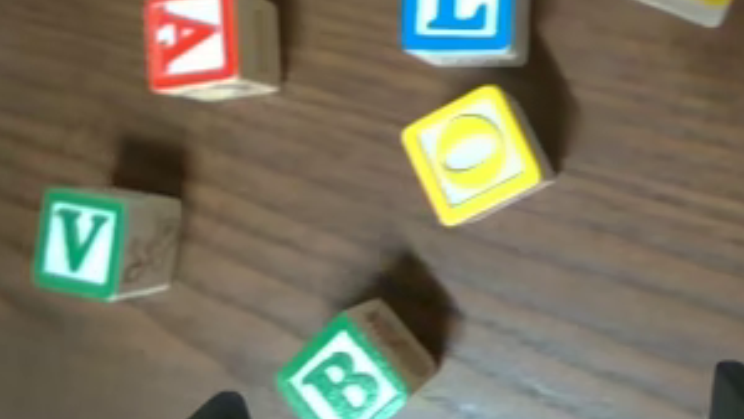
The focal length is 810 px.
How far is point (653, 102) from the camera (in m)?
0.234
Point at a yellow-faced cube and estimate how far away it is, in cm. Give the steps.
Location: (479, 162)
Opposite edges: (423, 182), (527, 129)
Size in pixels = √((527 − 423)² + (182 − 129)²) = 117 px
Physical size ≈ 3.1 cm
Depth = focal length × physical size / size in pixels = 810 × 3.1 / 117 = 21.5 cm
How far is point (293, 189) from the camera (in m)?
0.261
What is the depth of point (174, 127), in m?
0.273
